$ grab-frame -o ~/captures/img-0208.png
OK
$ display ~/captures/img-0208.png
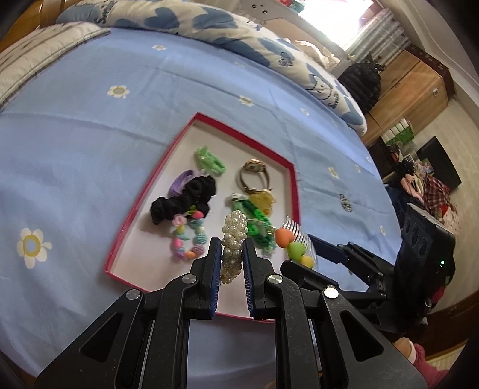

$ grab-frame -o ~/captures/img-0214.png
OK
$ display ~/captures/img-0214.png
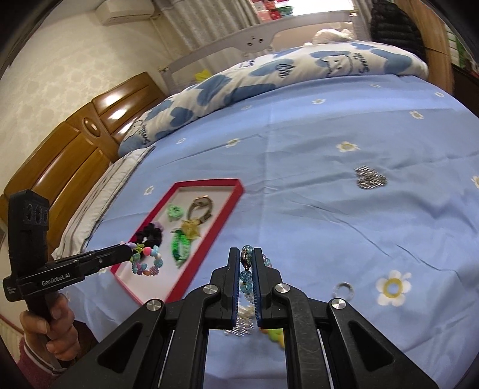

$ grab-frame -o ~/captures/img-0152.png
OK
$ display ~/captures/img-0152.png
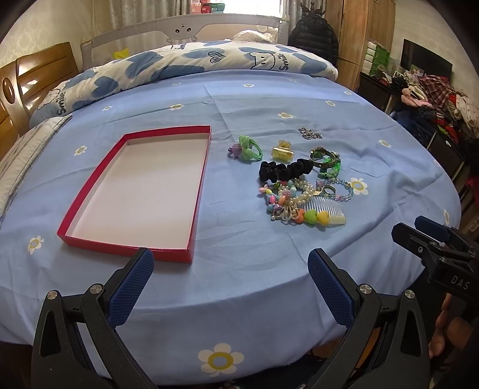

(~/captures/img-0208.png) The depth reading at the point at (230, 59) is 0.593 m.
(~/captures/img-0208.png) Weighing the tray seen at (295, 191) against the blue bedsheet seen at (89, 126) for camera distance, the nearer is the blue bedsheet.
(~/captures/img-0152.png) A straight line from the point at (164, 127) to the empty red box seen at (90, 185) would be 0.239 m long.
